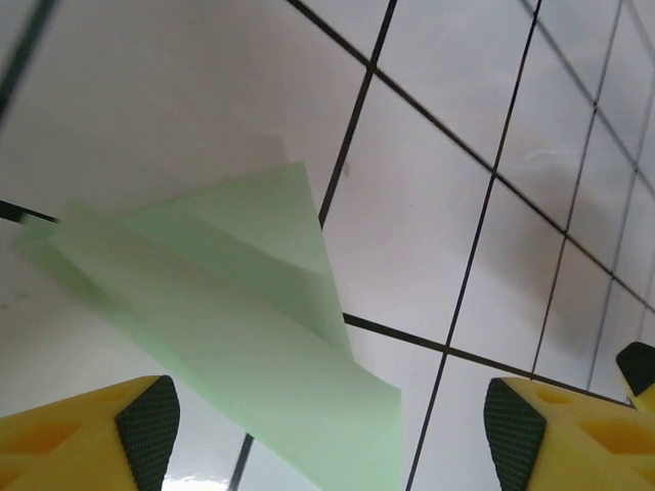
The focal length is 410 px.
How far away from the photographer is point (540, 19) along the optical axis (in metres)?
0.240

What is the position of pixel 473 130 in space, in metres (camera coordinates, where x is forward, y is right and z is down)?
(0.208, 0.076, -0.061)

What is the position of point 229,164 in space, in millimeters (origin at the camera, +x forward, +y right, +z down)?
(132, -31, -27)

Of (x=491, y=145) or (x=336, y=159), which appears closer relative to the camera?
(x=336, y=159)

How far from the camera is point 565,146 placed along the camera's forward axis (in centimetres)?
27.1

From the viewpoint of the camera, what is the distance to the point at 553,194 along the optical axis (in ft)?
0.873

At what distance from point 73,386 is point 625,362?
0.812 feet

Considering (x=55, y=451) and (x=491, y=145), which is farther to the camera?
(x=491, y=145)

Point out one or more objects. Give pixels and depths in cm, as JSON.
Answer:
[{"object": "pale green paper plane", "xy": [235, 307], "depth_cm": 13.7}]

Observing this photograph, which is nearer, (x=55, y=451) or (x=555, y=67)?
(x=55, y=451)

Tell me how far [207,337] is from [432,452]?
0.144m

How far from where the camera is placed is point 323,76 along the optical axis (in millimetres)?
151

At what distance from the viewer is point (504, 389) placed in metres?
0.085

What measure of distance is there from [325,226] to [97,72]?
0.289 feet

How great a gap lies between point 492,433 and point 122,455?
7.7cm

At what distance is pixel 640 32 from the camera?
33.3cm

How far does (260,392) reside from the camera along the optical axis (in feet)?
0.476

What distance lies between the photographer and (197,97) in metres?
0.124
